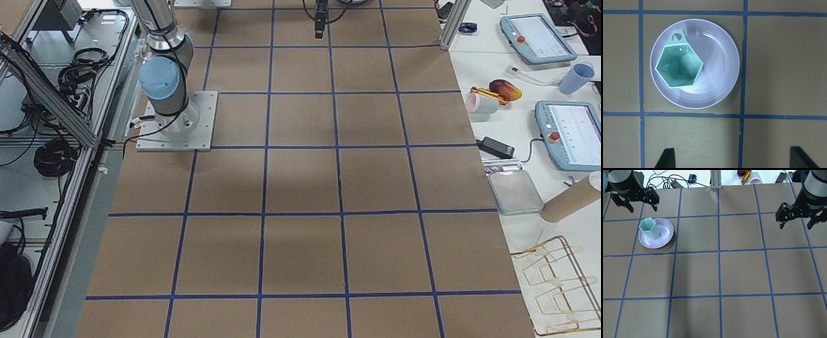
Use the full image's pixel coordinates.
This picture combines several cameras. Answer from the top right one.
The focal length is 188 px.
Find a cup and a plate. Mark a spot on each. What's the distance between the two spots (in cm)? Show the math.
Cup: at (678, 65), depth ≈ 44.2 cm
Plate: at (720, 71), depth ≈ 44.2 cm
Gap across the image ≈ 9.8 cm
Depth gap = 44.2 - 44.2 = 0.0 cm
Distance = √(gap across the image² + depth gap²) = √(9.8² + 0.0²) = 9.8 cm
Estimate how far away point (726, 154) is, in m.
0.463
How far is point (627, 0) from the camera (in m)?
0.434
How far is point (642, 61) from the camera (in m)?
0.447
